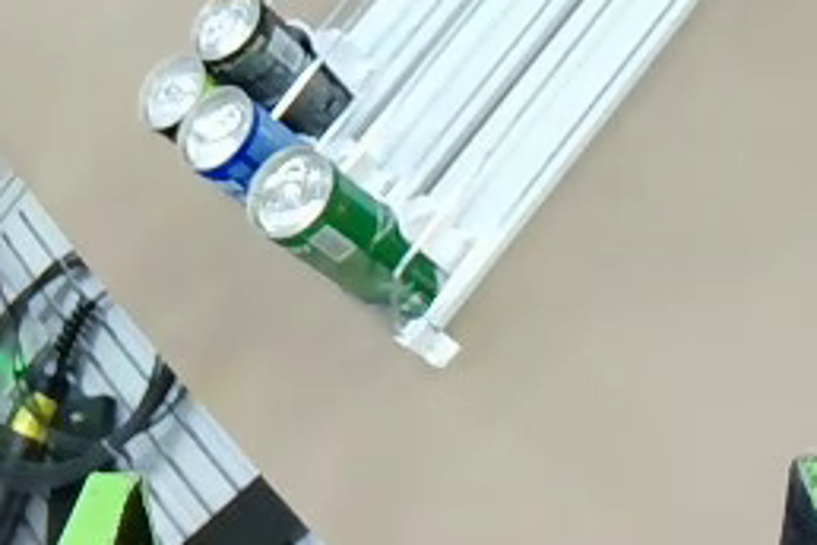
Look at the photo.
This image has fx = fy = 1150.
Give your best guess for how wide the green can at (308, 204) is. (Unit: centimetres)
Close to 4.5 centimetres.
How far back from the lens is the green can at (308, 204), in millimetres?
About 575 millimetres from the camera.
